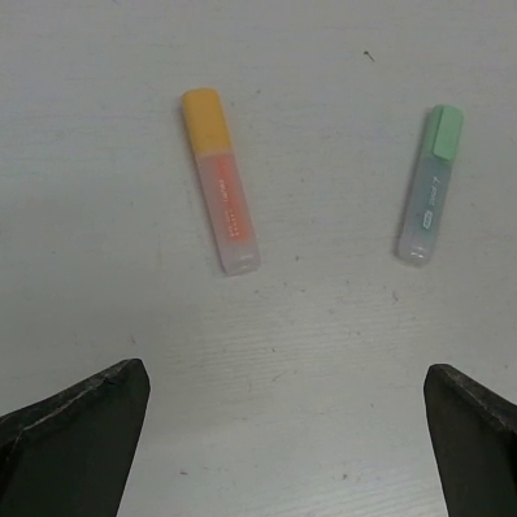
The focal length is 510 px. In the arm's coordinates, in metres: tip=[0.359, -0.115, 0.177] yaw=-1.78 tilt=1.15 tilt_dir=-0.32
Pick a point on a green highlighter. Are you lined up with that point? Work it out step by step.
Green highlighter: at (439, 143)
Where the gripper would land if lowered straight down: (231, 409)
Error right in the picture ≈ 0.130 m
Error up in the picture ≈ 0.179 m
Picture right, in the arm's axes = (cos(yaw), sin(yaw)) = (cos(-1.78), sin(-1.78)) = (-0.208, -0.978)
Picture up, in the arm's axes = (-sin(yaw), cos(yaw)) = (0.978, -0.208)
Move = error right × picture right + error up × picture up = 0.130 × (-0.208, -0.978) + 0.179 × (0.978, -0.208) = (0.148, -0.164) m
Target = tip + move = (0.359, -0.115) + (0.148, -0.164) = (0.507, -0.279) m
Length of the move = √(0.148² + (-0.164)²) = 0.221 m
Lined up (within 0.02 m)? 0.221 ≥ 0.02, so no
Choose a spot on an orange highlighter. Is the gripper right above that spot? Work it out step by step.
Orange highlighter: at (205, 124)
Where the gripper would land if lowered straight down: (231, 409)
Error right in the picture ≈ -0.026 m
Error up in the picture ≈ 0.169 m
Picture right, in the arm's axes = (cos(yaw), sin(yaw)) = (cos(-1.78), sin(-1.78)) = (-0.208, -0.978)
Picture up, in the arm's axes = (-sin(yaw), cos(yaw)) = (0.978, -0.208)
Move = error right × picture right + error up × picture up = -0.026 × (-0.208, -0.978) + 0.169 × (0.978, -0.208) = (0.171, -0.010) m
Target = tip + move = (0.359, -0.115) + (0.171, -0.010) = (0.530, -0.125) m
Length of the move = √(0.171² + (-0.010)²) = 0.171 m
Lined up (within 0.02 m)? 0.171 ≥ 0.02, so no
